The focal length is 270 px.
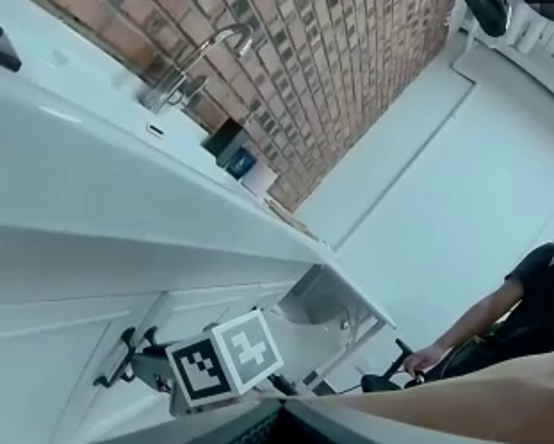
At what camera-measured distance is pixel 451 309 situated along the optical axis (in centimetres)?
140.9

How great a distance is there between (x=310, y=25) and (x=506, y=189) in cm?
154.2

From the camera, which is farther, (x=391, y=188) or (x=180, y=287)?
(x=391, y=188)

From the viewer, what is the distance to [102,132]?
0.09 meters

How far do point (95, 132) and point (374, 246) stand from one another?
1.69m

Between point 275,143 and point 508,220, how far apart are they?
1.50 meters

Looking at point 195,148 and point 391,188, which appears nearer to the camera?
point 195,148

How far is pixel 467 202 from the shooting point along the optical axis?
1.50 m

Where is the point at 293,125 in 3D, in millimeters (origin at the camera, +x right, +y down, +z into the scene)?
(66, -408, 1134)

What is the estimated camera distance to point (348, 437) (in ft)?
0.21

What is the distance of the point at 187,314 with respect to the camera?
0.38m

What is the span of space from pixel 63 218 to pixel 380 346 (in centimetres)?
176.3

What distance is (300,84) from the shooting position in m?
0.97

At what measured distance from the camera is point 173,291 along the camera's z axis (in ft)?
0.99

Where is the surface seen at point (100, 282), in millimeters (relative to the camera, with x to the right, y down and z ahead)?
(-148, 46, 198)

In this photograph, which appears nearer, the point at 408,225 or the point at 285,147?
the point at 285,147

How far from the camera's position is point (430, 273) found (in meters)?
1.49

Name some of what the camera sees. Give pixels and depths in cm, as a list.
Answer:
- faucet [211,41]: 52.8 cm
